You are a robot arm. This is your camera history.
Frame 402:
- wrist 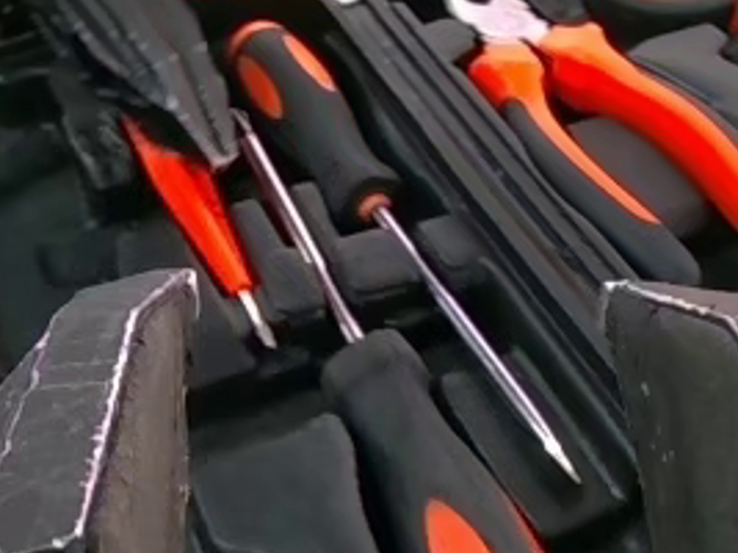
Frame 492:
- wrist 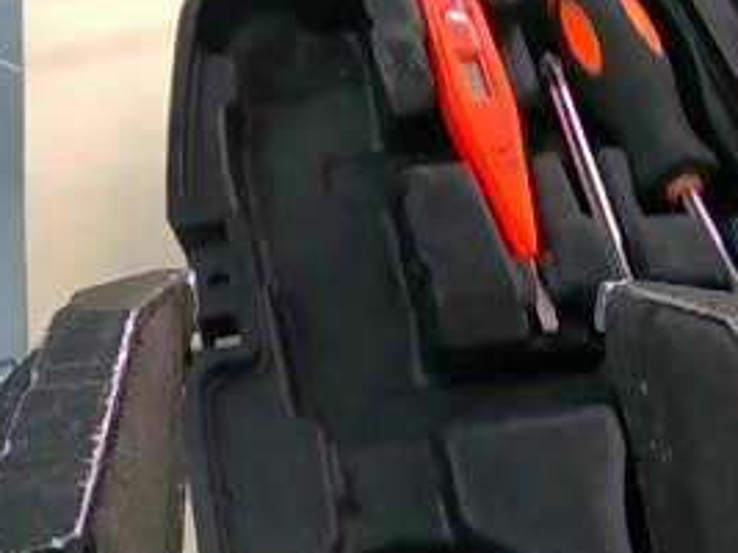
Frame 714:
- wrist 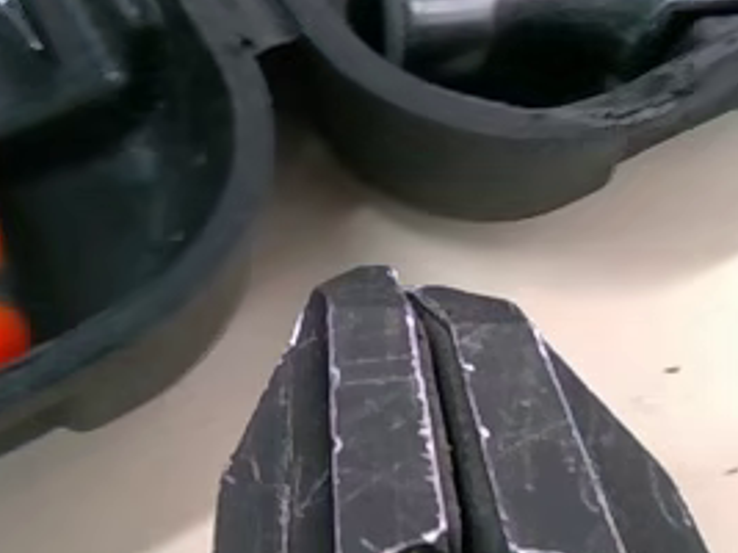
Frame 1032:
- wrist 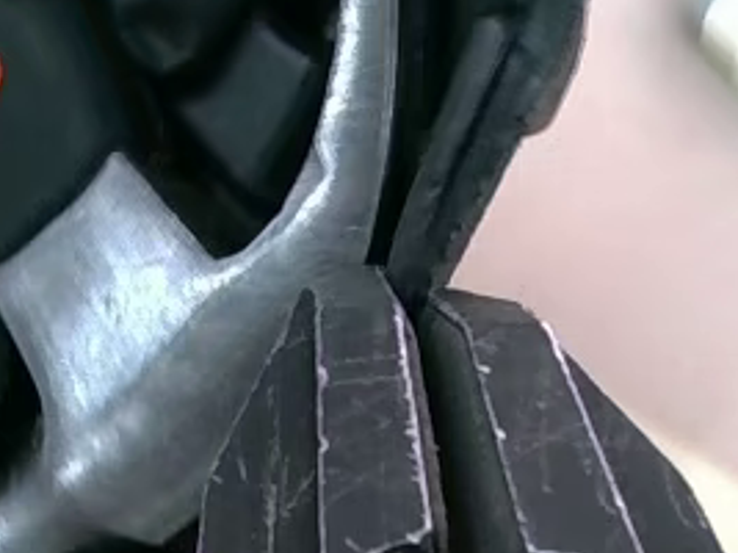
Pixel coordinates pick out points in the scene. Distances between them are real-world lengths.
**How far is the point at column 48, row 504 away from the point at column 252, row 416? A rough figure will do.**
~4 centimeters.

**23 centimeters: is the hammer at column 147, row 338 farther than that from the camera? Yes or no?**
No.

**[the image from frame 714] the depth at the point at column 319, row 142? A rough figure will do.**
~15 centimeters.

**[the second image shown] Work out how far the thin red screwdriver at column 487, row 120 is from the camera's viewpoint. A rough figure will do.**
~27 centimeters.

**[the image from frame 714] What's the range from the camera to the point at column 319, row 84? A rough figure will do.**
~14 centimeters.

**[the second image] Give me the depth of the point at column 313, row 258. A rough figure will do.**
~26 centimeters.

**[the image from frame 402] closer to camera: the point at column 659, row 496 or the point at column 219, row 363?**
The point at column 659, row 496.

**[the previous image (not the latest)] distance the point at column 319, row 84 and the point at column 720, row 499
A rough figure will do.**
~7 centimeters.

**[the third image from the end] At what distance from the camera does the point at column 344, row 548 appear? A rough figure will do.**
~20 centimeters.

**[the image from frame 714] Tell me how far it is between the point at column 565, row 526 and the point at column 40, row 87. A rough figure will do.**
~10 centimeters.

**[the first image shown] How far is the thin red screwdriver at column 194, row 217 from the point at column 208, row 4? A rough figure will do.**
~9 centimeters.

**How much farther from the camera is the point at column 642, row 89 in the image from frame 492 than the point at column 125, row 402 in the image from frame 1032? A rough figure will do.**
19 centimeters.

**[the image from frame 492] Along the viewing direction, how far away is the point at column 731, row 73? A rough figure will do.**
~27 centimeters.

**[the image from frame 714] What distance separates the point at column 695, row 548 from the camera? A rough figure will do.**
~7 centimeters.

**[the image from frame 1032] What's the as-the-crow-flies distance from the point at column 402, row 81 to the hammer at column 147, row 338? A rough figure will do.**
~3 centimeters.

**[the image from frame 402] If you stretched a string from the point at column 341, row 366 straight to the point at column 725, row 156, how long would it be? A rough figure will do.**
~12 centimeters.

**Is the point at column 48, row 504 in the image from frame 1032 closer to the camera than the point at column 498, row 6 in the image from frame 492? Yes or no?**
Yes.

